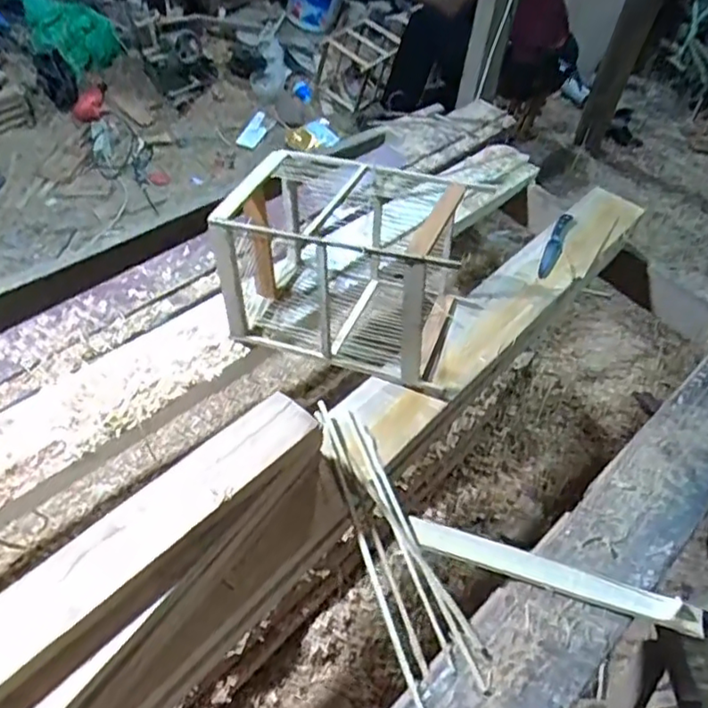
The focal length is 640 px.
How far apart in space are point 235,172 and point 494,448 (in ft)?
4.53

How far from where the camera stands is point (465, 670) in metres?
0.72

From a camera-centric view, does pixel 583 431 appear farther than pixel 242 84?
No

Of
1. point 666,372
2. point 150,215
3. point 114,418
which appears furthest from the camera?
point 150,215

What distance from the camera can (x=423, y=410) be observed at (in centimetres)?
94.2

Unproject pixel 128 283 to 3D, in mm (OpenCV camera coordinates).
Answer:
(-372, -117, 1055)

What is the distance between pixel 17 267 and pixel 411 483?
1.39 m

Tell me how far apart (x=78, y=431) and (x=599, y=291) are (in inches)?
65.30

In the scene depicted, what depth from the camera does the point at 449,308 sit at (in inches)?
41.62

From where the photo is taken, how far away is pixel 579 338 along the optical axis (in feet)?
6.08

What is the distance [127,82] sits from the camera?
2.32m

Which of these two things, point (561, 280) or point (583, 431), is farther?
point (583, 431)

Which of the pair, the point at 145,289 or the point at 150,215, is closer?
the point at 145,289

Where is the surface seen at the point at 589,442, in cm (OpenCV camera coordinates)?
(55.4, 20.9, 150.1)

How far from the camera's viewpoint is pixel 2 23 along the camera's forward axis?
7.140ft

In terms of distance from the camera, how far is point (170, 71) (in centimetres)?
233.0

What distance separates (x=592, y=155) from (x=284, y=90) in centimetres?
127.2

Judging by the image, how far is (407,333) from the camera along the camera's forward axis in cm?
88.1

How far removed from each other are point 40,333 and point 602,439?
1226 millimetres

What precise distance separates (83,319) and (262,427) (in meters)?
0.45

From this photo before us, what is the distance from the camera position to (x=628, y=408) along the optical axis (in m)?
1.65

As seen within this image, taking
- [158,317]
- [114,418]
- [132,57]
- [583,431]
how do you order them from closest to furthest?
1. [114,418]
2. [158,317]
3. [583,431]
4. [132,57]

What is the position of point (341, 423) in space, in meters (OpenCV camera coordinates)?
(-0.017, 0.098, 0.893)
